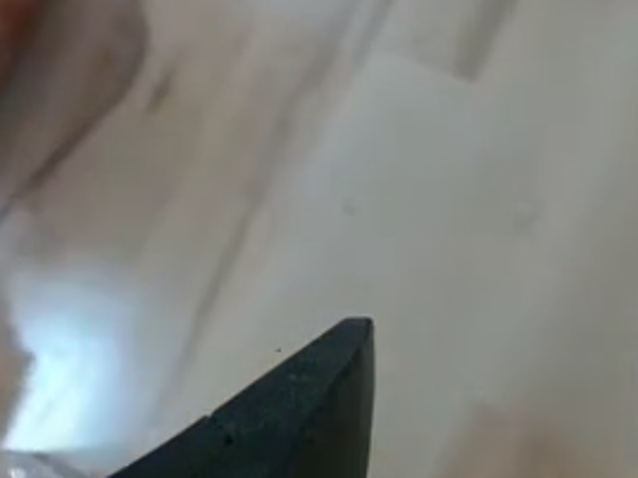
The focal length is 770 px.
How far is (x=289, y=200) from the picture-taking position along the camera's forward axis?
257 mm

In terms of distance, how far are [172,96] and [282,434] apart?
24.6cm

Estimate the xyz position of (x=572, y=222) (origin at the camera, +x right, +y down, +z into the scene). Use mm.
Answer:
(67, -4, 197)

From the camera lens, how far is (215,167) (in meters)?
0.280

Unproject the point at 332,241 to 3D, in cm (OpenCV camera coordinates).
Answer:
(0.5, 0.1, 24.3)

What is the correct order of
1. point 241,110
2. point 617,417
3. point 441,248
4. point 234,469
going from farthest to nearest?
point 241,110
point 441,248
point 617,417
point 234,469

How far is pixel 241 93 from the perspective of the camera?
281 millimetres

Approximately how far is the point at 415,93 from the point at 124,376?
14.1cm

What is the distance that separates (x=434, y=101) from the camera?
0.232 m

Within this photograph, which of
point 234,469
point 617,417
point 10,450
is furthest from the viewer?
point 10,450

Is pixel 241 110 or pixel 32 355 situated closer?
pixel 241 110

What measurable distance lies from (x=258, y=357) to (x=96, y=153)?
4.82 inches

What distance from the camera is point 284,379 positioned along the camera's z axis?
87 millimetres

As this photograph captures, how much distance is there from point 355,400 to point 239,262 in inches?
6.84

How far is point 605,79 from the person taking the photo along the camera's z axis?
20.0cm

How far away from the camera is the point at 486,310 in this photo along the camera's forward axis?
0.207 meters

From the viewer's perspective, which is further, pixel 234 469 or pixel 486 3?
pixel 486 3

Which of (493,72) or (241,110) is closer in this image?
(493,72)

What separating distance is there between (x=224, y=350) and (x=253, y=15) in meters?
0.122

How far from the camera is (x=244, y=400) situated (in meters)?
0.081

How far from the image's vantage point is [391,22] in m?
0.249

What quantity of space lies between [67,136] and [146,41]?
52 mm

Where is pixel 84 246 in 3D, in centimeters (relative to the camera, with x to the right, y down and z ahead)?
(-8.8, 0.2, 31.2)
